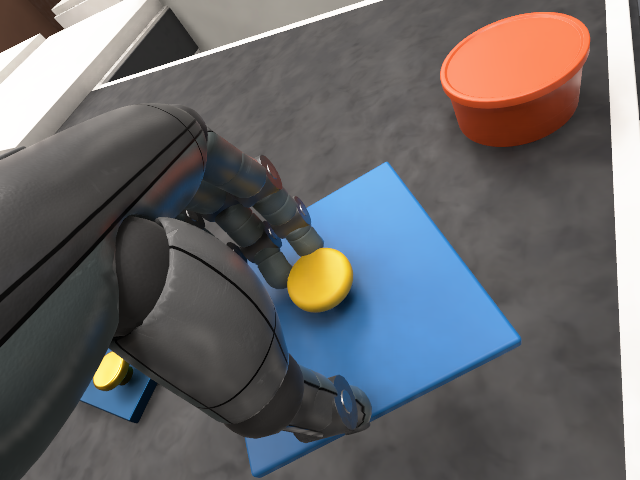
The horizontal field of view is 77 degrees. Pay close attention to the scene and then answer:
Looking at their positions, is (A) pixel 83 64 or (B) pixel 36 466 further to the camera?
(A) pixel 83 64

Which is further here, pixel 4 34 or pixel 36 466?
pixel 4 34

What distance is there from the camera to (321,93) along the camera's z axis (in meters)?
0.645

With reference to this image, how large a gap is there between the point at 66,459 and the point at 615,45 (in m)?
0.750

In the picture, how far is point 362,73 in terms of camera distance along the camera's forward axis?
62.6 centimetres

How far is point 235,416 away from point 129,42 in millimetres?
1532

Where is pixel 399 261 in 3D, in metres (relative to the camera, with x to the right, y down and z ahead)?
(0.042, 0.011, 0.216)

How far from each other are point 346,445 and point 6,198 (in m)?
0.320

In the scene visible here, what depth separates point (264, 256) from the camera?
21.4 centimetres

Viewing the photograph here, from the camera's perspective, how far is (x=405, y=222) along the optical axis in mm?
228

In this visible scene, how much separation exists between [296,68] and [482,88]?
1.392 ft

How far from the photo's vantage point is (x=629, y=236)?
12.67 inches

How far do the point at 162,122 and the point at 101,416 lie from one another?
0.465 metres

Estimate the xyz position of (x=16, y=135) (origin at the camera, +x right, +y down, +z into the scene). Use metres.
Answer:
(-0.840, -0.289, 1.122)

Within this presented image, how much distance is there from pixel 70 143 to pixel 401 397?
0.156 meters

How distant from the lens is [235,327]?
0.093 metres

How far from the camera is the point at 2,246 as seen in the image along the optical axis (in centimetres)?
6.1

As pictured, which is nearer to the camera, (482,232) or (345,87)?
(482,232)

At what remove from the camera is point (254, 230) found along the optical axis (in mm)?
210

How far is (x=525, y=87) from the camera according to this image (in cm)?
36.9

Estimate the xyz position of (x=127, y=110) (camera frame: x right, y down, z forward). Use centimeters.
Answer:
(-5.3, -3.6, 11.2)

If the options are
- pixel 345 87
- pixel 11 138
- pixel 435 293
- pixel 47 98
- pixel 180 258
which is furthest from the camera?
pixel 47 98

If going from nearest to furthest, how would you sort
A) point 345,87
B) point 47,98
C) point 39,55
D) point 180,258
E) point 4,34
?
point 180,258, point 345,87, point 47,98, point 39,55, point 4,34
